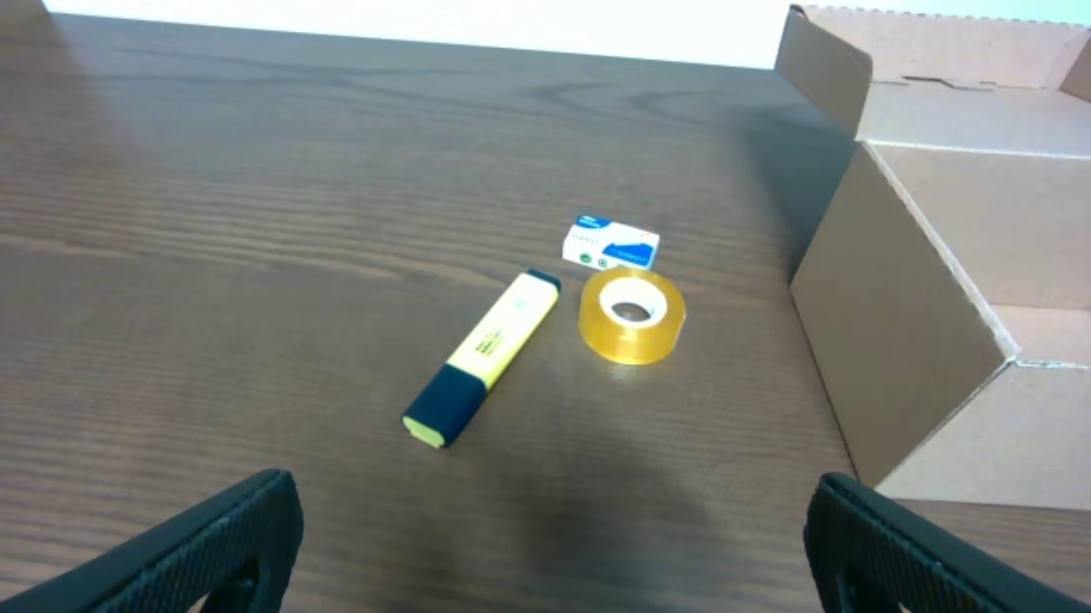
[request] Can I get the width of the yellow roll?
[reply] A grasp on the yellow roll requires a jaw opening of about 0.053 m.
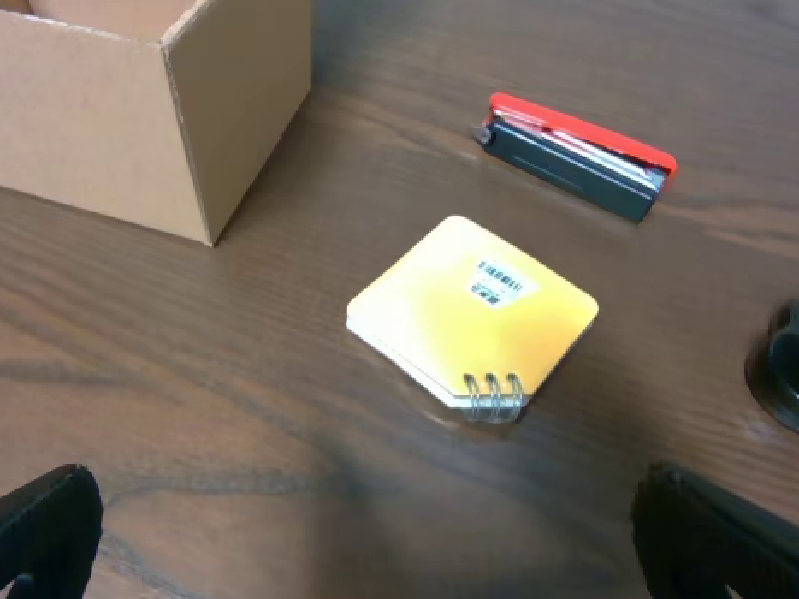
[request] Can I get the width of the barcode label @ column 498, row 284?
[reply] A grasp on the barcode label @ column 498, row 284 requires a jaw opening of about 0.022 m.
